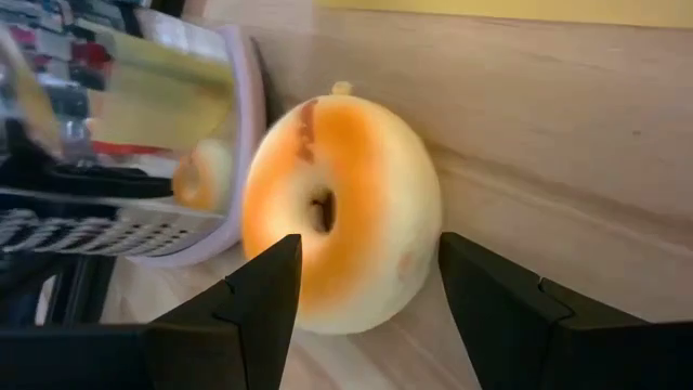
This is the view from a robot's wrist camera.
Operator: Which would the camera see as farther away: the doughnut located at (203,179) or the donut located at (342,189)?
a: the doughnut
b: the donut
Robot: a
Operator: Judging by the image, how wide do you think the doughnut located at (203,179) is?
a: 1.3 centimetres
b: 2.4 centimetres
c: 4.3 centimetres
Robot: b
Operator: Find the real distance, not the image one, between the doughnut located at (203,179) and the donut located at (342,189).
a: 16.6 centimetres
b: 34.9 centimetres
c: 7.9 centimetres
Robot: c
